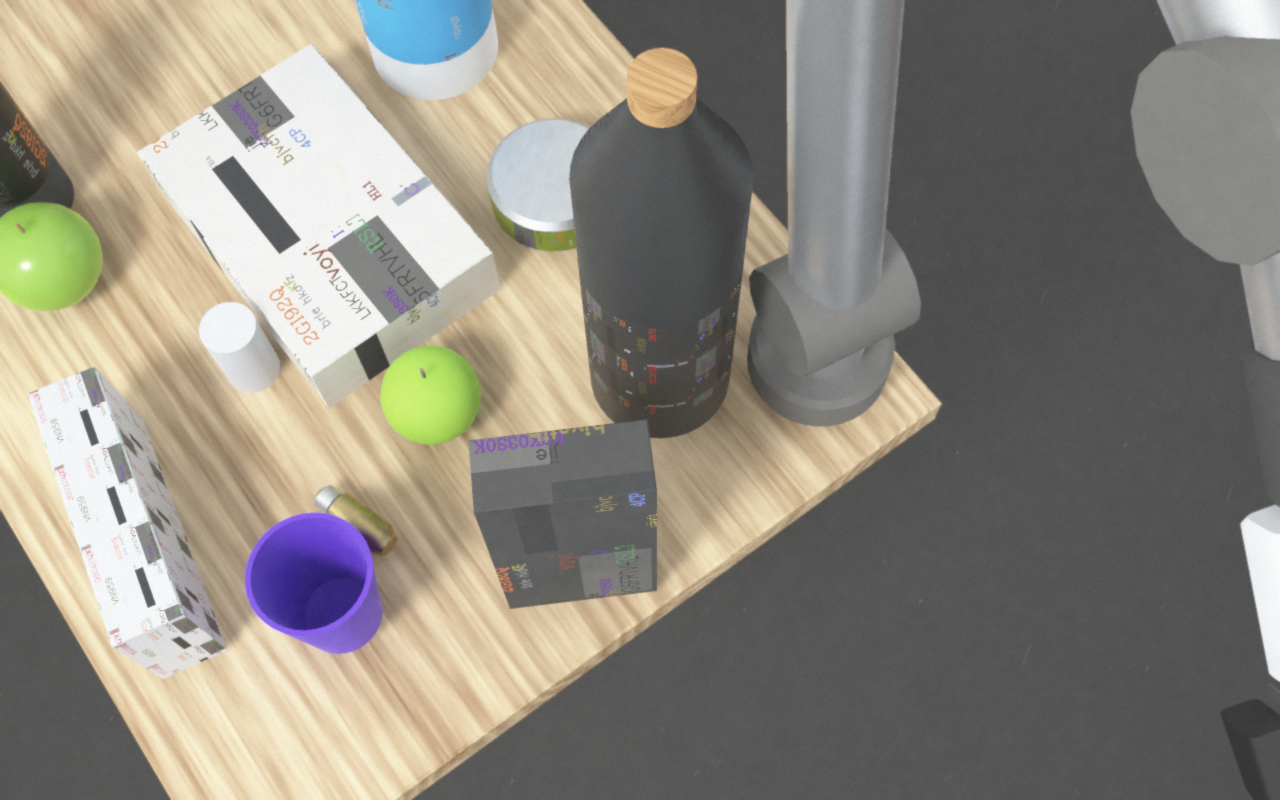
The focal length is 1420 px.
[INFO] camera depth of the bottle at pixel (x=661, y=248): 66 cm.
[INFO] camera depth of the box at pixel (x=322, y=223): 88 cm.
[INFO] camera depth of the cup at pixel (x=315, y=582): 83 cm.
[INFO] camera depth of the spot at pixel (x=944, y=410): 175 cm.
